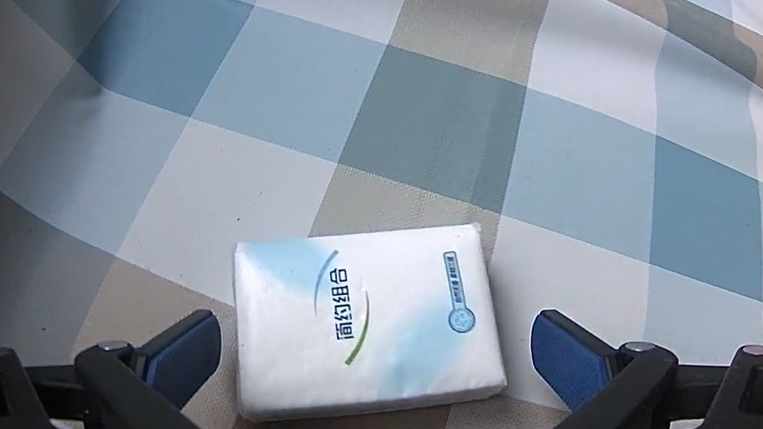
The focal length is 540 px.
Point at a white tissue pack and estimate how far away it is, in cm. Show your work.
Location: (380, 320)
Endpoints: (237, 333), (493, 312)
Apparent size = sqrt((493 - 237)**2 + (333 - 312)**2) = 257 px
Physical size ~ 7.1 cm
Depth = focal length * physical size / apparent size = 540 * 7.1 / 257 = 14.9 cm
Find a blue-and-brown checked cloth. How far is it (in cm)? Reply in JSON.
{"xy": [128, 5], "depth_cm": 21.0}
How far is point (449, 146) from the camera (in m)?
0.200
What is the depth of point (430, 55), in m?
0.213
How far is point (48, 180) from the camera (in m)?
0.174
